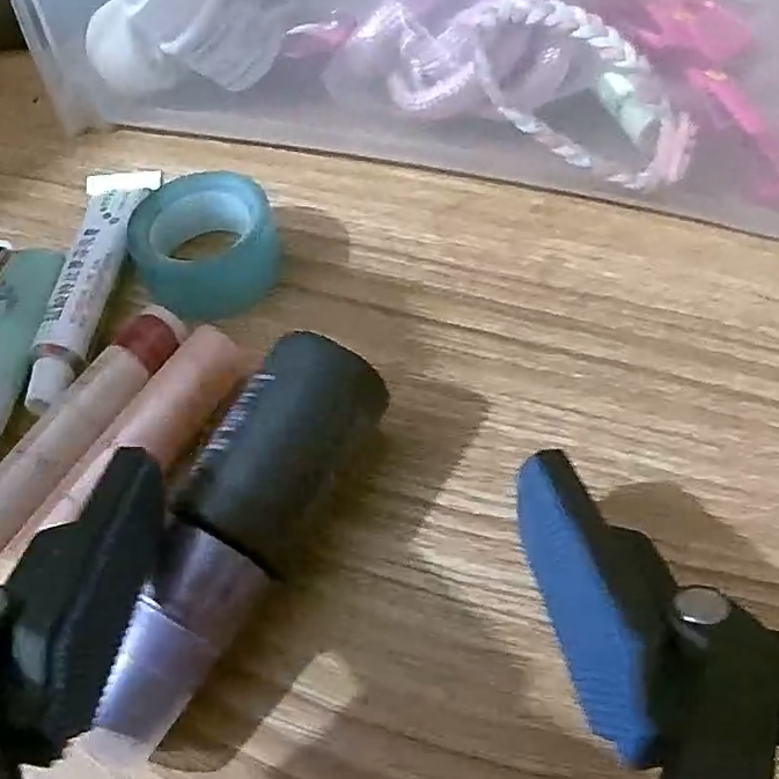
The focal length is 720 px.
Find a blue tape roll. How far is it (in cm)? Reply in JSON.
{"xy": [191, 206], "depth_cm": 19.2}
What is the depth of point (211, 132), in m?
0.231
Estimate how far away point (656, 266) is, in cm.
17.6
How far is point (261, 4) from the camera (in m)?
0.182
